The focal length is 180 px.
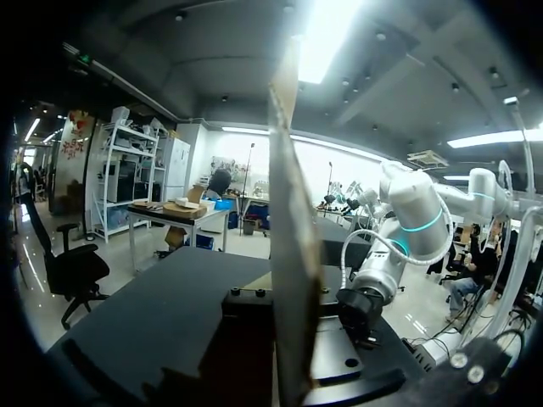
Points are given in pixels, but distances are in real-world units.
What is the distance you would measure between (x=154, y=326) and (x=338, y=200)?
7.131 feet

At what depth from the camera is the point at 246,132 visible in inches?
184.39

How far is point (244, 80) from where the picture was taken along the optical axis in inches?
115.21

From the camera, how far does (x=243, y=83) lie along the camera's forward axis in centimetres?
306.4

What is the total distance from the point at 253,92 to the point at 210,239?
337.8 cm

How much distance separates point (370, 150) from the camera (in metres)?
4.450

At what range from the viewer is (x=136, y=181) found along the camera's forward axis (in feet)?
7.709

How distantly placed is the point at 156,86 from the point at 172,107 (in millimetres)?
985

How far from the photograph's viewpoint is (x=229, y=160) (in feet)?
15.282

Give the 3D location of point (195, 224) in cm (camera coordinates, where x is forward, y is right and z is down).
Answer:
(122.3, -62.2, 10.7)

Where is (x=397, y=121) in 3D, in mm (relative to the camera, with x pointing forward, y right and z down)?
(3282, 2901, -2171)

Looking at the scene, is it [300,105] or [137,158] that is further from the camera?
[300,105]

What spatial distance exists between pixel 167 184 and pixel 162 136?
1.021 metres

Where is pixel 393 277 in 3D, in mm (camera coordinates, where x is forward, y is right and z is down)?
(280, 223, 133)

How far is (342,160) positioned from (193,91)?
4.533 m

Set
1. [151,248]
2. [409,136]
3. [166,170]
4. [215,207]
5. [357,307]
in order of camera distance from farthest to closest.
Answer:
[409,136] → [166,170] → [151,248] → [215,207] → [357,307]

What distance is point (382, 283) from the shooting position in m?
0.268

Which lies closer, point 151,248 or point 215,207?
point 215,207

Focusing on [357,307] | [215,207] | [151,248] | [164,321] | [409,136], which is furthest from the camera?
[409,136]

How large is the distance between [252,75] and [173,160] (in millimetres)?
2386

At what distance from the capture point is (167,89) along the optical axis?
7.970 ft

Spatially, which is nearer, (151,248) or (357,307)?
(357,307)

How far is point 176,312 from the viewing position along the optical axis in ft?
1.000
